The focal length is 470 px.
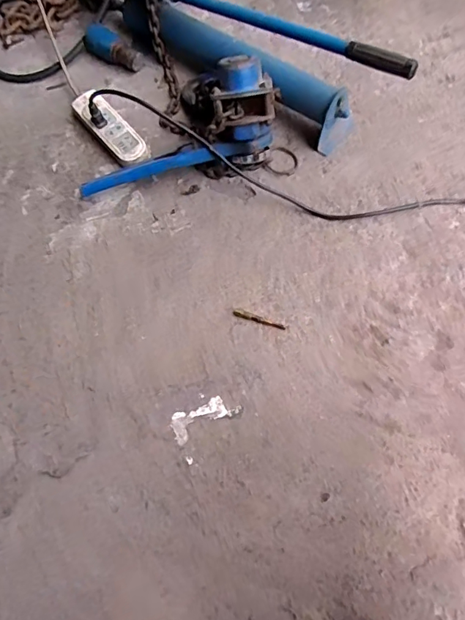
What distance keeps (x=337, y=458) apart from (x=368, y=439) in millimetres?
50

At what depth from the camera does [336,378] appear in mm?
672

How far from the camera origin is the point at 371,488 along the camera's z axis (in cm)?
61.7

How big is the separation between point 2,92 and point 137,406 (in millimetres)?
657

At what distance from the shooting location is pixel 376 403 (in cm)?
65.8

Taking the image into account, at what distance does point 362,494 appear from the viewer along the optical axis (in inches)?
24.21

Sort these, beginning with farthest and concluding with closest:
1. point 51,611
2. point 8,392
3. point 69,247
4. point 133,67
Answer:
point 133,67 → point 69,247 → point 8,392 → point 51,611

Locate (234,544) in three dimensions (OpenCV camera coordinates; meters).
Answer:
(0.002, 0.300, 0.601)

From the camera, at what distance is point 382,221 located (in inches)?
30.43

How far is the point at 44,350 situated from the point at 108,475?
0.683 ft

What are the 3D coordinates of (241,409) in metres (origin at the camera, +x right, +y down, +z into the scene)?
(0.013, 0.140, 0.659)

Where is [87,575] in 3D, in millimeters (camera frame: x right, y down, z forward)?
(-185, 339, 599)

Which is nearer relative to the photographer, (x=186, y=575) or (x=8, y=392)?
(x=186, y=575)

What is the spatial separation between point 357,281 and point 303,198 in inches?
6.69

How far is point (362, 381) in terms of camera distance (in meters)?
0.670

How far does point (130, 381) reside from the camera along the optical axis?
680mm

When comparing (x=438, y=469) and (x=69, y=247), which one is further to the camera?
(x=69, y=247)

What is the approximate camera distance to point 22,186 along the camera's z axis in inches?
31.82

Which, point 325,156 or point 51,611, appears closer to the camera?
point 51,611

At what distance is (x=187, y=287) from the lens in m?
0.730

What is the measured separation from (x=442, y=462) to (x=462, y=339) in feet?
0.599

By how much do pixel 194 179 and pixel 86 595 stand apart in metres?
0.631

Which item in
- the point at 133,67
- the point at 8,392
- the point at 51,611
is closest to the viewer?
the point at 51,611
